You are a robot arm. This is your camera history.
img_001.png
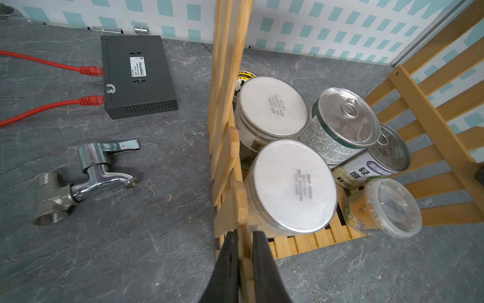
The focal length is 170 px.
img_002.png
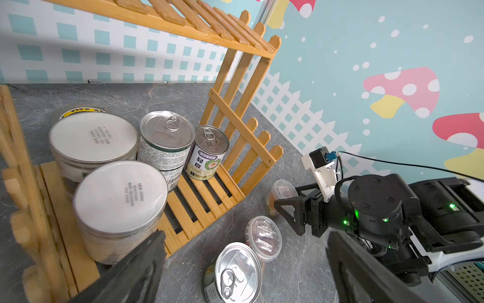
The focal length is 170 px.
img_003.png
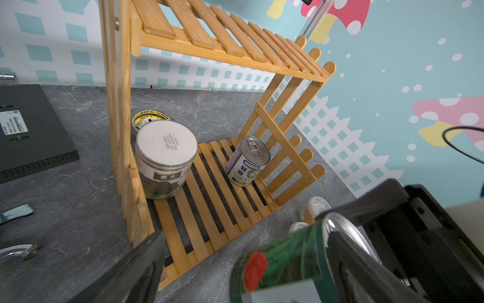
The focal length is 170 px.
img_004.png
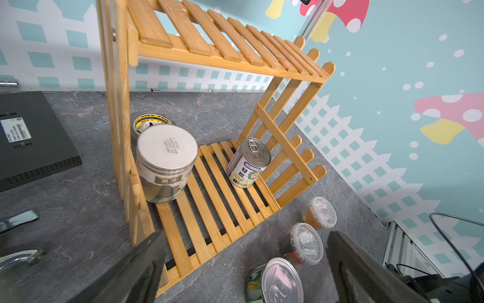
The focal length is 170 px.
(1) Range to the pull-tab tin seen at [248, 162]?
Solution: ~33.9 centimeters
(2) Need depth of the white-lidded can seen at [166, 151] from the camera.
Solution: ~24.3 centimeters
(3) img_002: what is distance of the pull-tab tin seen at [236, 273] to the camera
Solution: ~24.3 centimeters
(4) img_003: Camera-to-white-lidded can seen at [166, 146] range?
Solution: ~24.3 centimeters
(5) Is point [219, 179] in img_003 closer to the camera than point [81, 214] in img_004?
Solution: no
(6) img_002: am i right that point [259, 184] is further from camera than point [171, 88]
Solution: no
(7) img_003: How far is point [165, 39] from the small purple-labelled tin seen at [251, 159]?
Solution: ~25.6 centimeters
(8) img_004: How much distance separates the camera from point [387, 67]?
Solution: ~56.6 centimeters
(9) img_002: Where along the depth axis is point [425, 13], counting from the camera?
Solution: ~45.8 centimeters
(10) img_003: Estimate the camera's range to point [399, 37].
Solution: ~53.8 centimeters
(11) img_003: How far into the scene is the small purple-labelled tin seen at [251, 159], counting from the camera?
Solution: ~34.0 centimeters
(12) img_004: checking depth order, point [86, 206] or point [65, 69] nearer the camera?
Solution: point [86, 206]
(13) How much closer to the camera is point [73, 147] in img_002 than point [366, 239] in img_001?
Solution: 8.9 centimeters
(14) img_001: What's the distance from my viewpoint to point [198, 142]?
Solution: ~28.3 centimeters
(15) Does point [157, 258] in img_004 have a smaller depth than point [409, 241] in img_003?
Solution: yes
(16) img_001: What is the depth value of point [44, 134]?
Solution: ~23.3 centimeters
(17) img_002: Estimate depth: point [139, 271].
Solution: ~7.9 centimeters
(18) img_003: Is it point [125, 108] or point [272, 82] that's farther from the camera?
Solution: point [272, 82]
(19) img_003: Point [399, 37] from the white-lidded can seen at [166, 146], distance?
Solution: ~74.8 centimeters
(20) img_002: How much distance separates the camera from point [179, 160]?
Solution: ~26.1 centimeters
